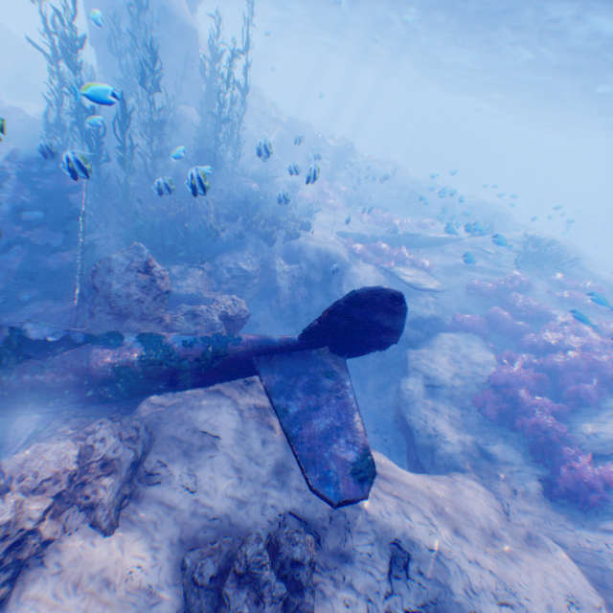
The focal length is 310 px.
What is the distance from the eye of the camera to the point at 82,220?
7.80 meters

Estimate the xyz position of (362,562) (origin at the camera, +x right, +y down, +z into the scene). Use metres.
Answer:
(0.80, 3.68, 4.40)

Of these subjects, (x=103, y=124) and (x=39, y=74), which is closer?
(x=103, y=124)

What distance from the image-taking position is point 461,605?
420 cm

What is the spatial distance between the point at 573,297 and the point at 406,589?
15997 millimetres

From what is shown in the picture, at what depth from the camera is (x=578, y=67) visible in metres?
20.9

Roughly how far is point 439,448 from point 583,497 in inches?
122

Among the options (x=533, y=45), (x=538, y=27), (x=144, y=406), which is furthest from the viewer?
(x=533, y=45)

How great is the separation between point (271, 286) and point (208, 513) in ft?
30.7

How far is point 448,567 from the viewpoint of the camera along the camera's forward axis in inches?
175

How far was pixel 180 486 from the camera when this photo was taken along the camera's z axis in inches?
186

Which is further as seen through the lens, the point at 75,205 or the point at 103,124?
the point at 103,124

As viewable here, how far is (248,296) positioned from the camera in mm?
11883

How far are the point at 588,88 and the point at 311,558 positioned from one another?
36353 mm

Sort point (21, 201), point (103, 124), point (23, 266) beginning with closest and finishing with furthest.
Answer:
1. point (23, 266)
2. point (21, 201)
3. point (103, 124)

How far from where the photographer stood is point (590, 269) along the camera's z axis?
57.8ft

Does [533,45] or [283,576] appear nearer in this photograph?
[283,576]

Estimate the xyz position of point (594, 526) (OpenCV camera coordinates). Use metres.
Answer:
(6.04, 4.61, 6.43)

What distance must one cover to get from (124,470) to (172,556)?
131 centimetres

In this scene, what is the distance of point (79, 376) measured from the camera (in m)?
4.62

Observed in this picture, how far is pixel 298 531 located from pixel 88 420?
3.71 metres

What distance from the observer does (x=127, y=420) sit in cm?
501

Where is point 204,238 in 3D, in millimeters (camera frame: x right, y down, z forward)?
(-3757, -2522, 11289)
